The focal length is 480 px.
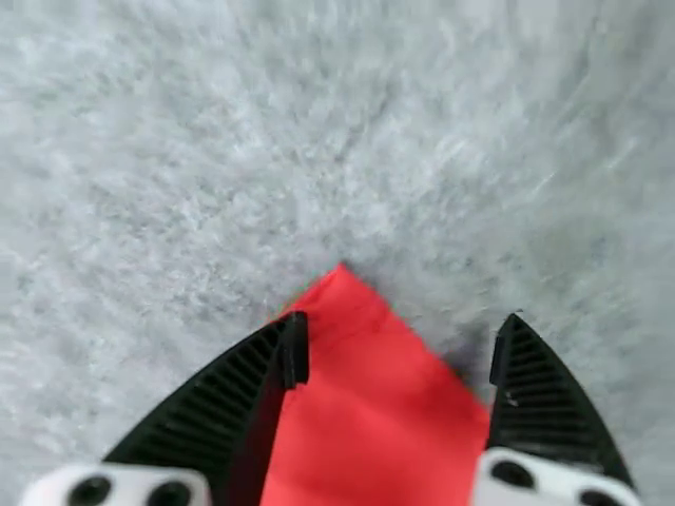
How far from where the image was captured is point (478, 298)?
4.98 inches

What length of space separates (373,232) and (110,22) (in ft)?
0.24

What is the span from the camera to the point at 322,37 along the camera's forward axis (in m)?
0.10

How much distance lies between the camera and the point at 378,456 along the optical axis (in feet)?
0.46

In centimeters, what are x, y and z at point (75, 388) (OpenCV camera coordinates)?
(-6.7, 3.8, 13.0)

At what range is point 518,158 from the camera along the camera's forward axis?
11.2cm

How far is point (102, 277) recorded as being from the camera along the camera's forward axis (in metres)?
0.12

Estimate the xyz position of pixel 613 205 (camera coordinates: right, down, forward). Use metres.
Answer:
(0.071, -0.011, 0.118)

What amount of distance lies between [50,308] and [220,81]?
71 millimetres

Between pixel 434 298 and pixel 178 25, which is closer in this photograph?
pixel 178 25

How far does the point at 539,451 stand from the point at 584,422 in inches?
0.51

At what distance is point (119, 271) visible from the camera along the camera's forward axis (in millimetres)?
118

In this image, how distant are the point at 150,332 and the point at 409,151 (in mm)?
80

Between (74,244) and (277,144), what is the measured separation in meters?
0.05

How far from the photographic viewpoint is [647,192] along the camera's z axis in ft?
0.39

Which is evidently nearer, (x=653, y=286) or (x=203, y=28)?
(x=203, y=28)

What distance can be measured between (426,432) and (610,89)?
0.325 ft

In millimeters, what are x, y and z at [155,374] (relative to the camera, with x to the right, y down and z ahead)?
(-46, 34, 130)

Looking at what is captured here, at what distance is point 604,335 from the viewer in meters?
0.13

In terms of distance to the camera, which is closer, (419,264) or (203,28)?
(203,28)

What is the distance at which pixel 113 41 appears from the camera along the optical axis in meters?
0.10
